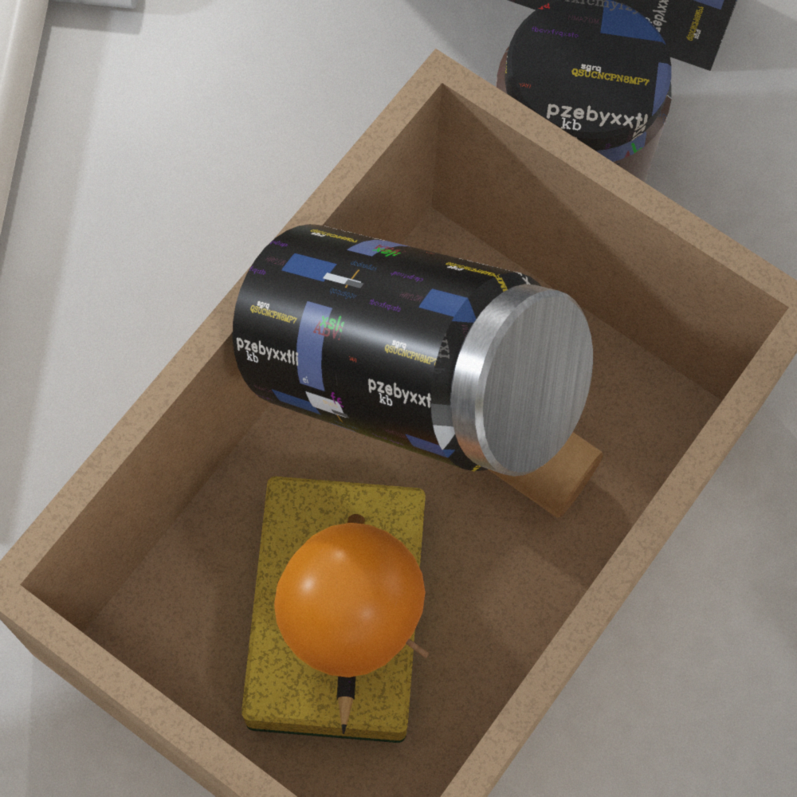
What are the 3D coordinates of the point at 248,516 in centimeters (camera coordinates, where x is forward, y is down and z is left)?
(76.5, 5.4, 6.9)

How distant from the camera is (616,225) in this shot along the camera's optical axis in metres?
0.717

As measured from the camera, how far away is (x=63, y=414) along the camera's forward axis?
78.4 centimetres

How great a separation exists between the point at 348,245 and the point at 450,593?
0.188 metres

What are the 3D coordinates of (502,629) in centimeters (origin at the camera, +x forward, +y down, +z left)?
(74.9, 10.4, -4.7)

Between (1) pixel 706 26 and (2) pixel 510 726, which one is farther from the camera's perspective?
(1) pixel 706 26

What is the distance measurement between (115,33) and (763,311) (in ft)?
1.222

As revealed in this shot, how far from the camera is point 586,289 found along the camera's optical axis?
2.579 feet

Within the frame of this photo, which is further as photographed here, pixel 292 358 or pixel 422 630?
pixel 422 630

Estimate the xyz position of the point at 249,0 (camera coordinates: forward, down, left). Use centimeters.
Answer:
(86.6, -20.8, 7.8)

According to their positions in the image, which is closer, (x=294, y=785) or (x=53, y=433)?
(x=294, y=785)

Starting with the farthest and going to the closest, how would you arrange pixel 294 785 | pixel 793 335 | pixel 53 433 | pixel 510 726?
pixel 53 433 > pixel 294 785 > pixel 793 335 > pixel 510 726

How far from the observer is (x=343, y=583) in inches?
25.38

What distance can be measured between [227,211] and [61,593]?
9.01 inches

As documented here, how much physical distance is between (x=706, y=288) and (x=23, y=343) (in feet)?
1.064

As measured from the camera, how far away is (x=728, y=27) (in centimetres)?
86.6

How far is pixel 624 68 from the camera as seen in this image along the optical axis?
74.2 cm

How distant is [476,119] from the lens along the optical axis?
72.0 cm

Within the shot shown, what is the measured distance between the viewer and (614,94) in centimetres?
73.7

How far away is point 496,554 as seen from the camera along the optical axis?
0.761 metres

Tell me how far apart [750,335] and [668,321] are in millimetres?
50

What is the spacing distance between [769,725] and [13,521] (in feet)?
1.166

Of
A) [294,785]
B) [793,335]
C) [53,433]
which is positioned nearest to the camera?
[793,335]
